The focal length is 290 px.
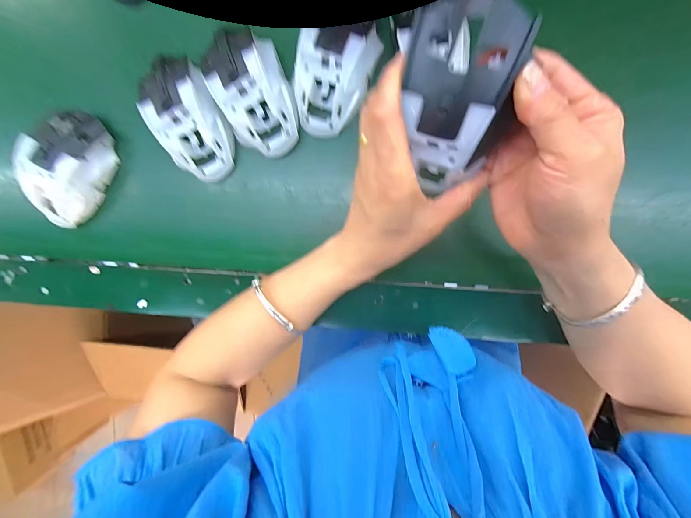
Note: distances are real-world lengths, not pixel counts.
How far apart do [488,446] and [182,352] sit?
0.805 feet

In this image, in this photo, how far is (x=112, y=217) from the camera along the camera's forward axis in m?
0.317

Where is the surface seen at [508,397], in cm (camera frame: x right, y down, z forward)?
(11.3, 9.6, 20.4)

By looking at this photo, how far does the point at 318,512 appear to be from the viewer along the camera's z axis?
0.152 m

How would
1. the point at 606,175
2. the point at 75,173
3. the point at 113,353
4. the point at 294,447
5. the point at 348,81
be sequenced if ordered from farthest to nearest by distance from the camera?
the point at 113,353 → the point at 75,173 → the point at 348,81 → the point at 294,447 → the point at 606,175

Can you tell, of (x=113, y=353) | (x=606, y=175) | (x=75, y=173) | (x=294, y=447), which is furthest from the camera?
(x=113, y=353)

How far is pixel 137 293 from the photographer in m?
0.312

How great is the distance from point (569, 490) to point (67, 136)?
460mm

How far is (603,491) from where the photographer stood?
15.5 centimetres

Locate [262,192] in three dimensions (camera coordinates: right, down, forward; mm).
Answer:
(-84, -67, 294)

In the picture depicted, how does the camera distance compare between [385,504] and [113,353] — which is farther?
[113,353]

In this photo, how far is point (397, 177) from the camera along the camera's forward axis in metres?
0.183

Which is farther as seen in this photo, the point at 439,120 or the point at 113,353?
the point at 113,353

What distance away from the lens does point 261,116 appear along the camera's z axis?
0.262m

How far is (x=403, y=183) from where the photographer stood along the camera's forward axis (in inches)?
7.26

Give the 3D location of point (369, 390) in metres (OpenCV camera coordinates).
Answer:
(0.018, 0.100, 0.222)

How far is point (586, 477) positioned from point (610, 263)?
0.403 feet

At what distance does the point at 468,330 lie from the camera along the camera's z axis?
286 millimetres

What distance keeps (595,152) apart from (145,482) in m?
0.291

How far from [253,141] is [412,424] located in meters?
0.264

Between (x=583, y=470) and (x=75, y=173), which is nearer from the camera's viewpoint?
(x=583, y=470)

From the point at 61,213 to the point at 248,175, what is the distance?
7.55 inches

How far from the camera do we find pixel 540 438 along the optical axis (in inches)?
7.14
